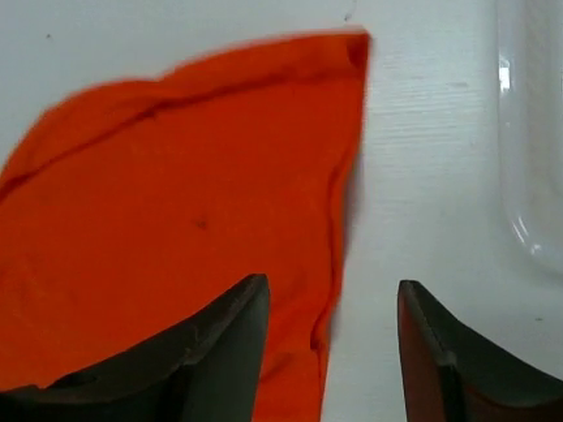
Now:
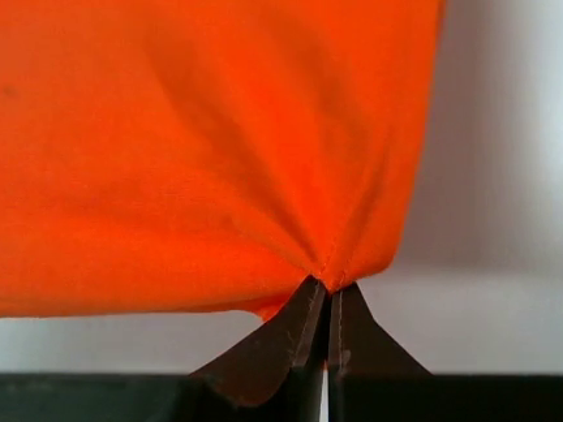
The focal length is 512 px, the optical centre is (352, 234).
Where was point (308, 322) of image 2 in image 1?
on the gripper
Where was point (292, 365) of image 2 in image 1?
on the gripper
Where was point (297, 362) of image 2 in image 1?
on the gripper
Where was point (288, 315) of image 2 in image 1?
on the gripper
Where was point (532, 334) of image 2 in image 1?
hidden
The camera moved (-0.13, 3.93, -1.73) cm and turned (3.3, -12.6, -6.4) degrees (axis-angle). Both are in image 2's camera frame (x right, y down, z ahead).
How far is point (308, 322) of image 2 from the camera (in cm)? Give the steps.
In image 1: it moves with the camera, so can't triangulate
Depth ~ 10.8 cm
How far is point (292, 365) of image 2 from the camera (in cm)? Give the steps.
In image 1: it moves with the camera, so can't triangulate
Depth ~ 8.6 cm
